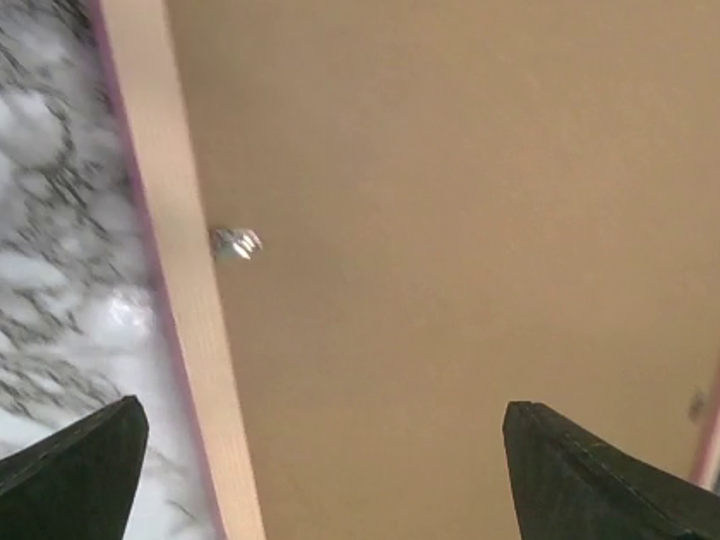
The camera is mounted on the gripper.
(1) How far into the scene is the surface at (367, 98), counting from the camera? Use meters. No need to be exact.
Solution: Maybe 0.22 meters.
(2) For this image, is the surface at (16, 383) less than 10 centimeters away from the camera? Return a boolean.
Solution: false
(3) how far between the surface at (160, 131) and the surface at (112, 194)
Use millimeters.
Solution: Approximately 28 millimeters.
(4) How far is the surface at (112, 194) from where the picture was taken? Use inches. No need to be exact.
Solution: About 8 inches.
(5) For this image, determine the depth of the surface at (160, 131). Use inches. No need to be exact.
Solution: Around 7 inches.
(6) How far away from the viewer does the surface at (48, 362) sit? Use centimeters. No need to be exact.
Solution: Approximately 21 centimeters.
